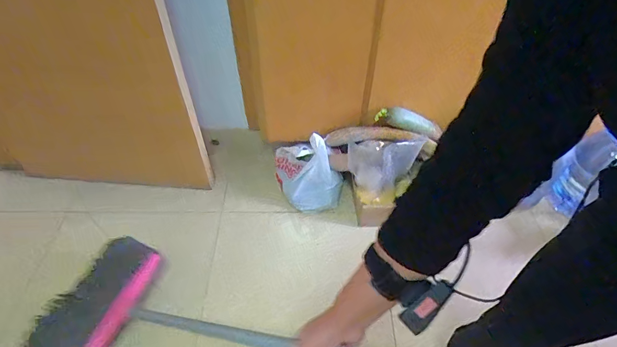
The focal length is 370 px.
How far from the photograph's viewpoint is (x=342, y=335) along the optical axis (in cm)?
46.3

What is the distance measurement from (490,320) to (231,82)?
1.098 meters

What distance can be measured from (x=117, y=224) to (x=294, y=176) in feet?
2.207

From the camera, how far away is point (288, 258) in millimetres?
1295

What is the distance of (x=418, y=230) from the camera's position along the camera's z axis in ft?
1.355

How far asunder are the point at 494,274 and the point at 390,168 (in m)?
0.580

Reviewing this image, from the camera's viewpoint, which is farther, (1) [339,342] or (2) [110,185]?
(2) [110,185]

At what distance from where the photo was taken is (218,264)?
125.4 centimetres

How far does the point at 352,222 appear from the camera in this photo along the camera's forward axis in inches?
51.63

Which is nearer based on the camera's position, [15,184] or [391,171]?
[391,171]

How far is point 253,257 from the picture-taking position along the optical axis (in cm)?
128.2

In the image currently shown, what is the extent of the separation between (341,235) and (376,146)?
0.354m

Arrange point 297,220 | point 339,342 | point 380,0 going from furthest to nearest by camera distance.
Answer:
point 297,220
point 380,0
point 339,342

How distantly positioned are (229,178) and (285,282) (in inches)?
17.23

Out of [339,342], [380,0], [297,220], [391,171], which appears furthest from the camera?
[297,220]

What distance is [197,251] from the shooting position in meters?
1.264

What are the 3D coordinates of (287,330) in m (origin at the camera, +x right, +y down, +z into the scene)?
(-0.071, 0.537, 1.258)

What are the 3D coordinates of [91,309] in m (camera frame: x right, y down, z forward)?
(-0.678, 0.426, 1.150)

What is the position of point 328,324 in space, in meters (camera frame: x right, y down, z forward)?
(0.026, 0.192, 0.467)

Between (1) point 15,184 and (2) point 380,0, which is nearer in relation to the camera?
(2) point 380,0

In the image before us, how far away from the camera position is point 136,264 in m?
1.206

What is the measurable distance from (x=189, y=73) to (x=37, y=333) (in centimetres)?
89.5

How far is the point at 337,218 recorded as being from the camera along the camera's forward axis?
1.330 meters
